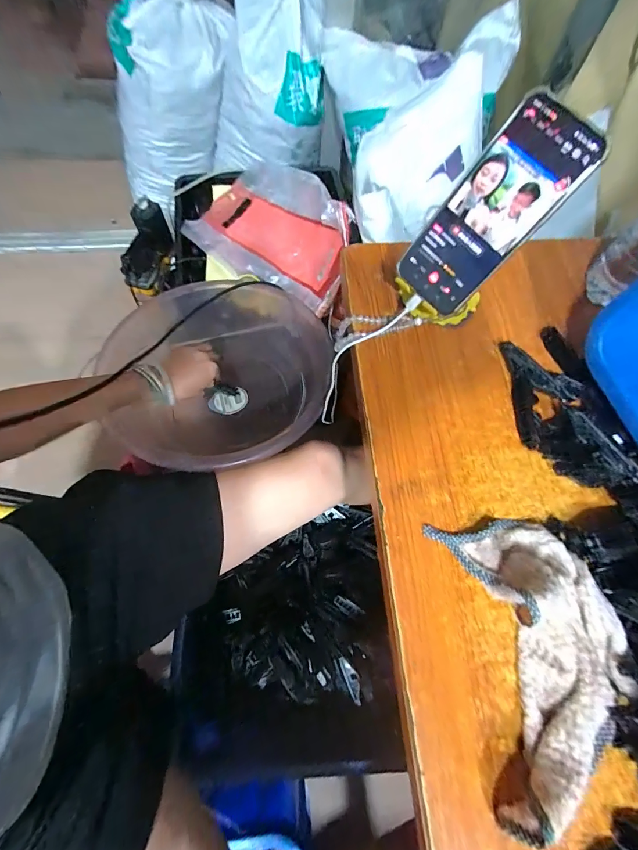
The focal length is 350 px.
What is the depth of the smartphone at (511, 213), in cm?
31.5
